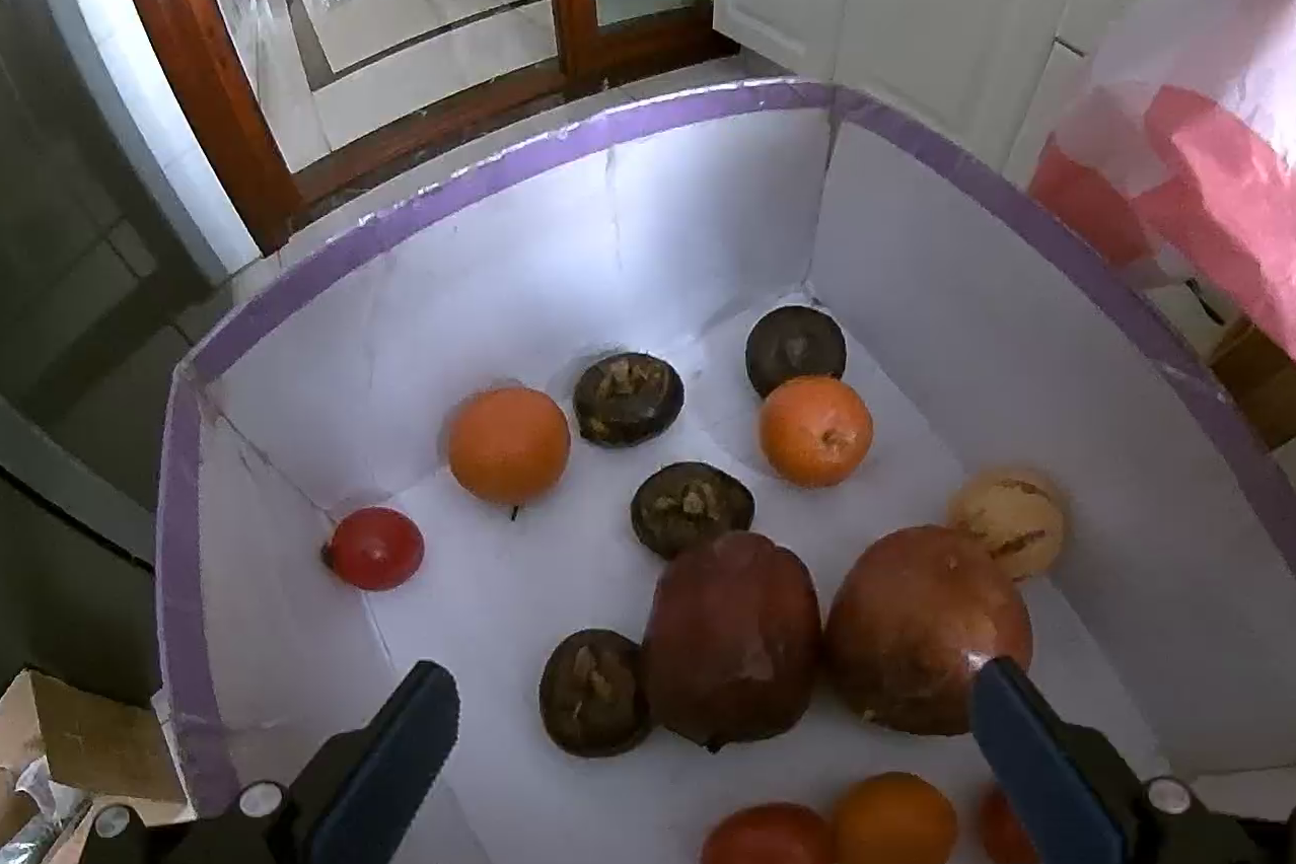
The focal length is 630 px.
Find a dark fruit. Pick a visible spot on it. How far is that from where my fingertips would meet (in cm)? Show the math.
Where the fingertips would meet: at (717, 656), depth ≈ 13.1 cm
Dark fruit: at (688, 504), depth ≈ 20.6 cm
Ahead = object depth - fingertip depth = 20.6 - 13.1 = 7.5 cm
Right of the fingertips ≈ -1.0 cm
Down from the fingertips ≈ -3.1 cm
Total distance = sqrt(ahead^2 + right^2 + down^2) = sqrt(7.5^2 + (-1.0)^2 + (-3.1)^2) = 8.2 cm
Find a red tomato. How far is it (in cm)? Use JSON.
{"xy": [767, 852], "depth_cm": 16.0}
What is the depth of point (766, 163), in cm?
20.7
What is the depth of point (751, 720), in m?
0.17
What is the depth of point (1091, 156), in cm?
11.8
